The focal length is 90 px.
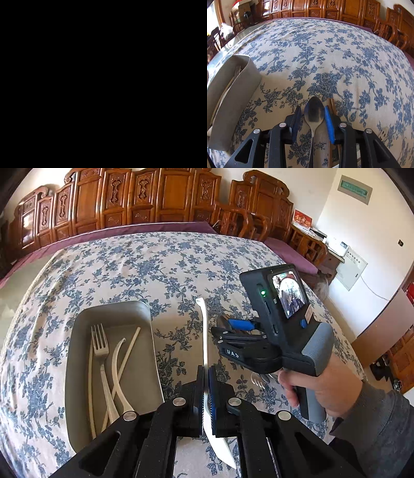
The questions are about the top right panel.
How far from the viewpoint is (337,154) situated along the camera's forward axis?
0.087 metres

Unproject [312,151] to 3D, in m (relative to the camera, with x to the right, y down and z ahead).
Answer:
(0.002, 0.092, 0.092)

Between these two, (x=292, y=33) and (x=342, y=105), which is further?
(x=292, y=33)

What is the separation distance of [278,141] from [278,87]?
0.372 feet

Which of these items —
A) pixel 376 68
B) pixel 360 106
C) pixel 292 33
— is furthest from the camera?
pixel 292 33

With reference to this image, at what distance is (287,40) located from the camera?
0.865ft

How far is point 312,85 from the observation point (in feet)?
0.507

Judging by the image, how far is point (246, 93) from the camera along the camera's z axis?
0.420 ft

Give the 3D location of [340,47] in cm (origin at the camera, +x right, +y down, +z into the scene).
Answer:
(8.7, -10.6, 22.9)

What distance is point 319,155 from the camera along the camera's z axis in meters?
0.089

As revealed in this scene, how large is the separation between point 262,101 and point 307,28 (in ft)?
1.091

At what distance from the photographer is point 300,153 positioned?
0.092 meters

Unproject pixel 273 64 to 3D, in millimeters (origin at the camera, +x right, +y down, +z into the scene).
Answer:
(-88, -46, 193)

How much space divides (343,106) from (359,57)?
0.489 feet

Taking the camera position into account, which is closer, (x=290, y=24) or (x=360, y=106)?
(x=360, y=106)

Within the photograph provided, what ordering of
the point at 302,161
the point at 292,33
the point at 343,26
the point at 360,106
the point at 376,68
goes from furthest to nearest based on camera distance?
the point at 343,26 > the point at 292,33 > the point at 376,68 > the point at 360,106 > the point at 302,161

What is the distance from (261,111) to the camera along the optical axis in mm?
128

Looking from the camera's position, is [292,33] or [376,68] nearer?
[376,68]

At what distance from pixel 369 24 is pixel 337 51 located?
1.033 meters

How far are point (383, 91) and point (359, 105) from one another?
0.081m

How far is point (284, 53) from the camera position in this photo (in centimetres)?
21.8

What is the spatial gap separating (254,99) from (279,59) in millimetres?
116

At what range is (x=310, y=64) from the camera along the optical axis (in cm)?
18.7
